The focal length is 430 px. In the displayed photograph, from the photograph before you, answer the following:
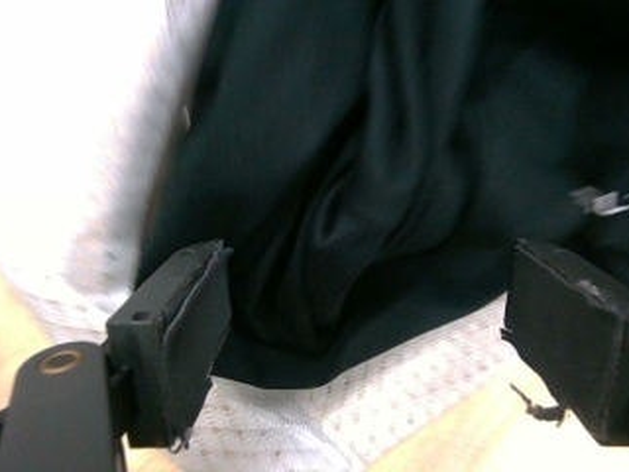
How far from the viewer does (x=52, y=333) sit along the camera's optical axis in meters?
0.131

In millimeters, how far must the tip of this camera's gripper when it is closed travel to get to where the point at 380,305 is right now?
19

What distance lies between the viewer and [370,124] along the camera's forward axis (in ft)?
0.311

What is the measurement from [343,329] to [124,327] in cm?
6.9

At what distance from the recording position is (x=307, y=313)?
112 mm

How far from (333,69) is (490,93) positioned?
5.9 centimetres

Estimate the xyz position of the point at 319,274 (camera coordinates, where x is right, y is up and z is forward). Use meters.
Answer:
(0.001, -0.009, 0.104)

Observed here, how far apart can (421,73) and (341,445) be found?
0.109 meters

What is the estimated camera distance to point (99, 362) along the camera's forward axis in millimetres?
64

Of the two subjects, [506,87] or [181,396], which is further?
[506,87]

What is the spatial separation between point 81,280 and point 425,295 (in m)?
0.105

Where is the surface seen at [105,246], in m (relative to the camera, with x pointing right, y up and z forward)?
(-0.065, -0.003, 0.136)

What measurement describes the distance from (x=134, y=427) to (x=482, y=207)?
104 millimetres

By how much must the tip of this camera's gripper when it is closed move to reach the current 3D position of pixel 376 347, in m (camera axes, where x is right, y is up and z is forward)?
(0.003, -0.025, 0.011)

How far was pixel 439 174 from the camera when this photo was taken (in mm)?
121

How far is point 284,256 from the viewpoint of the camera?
110mm

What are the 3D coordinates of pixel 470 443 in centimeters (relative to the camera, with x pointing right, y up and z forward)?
(5.1, -6.8, 13.6)

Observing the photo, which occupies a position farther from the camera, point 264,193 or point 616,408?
point 264,193

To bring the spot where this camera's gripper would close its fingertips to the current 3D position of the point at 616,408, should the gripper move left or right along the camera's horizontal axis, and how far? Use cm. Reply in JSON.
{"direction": "right", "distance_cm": 3.4}

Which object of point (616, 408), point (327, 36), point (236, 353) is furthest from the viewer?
point (236, 353)

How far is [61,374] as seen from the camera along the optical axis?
62 mm

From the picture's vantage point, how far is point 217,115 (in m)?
0.093

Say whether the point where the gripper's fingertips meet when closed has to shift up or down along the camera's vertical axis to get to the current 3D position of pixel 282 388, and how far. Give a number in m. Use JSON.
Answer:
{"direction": "down", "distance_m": 0.035}

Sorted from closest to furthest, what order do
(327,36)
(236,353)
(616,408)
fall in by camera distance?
(616,408), (327,36), (236,353)

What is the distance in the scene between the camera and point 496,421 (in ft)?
0.456

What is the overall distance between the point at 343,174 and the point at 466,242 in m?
0.047

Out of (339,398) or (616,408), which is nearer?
(616,408)
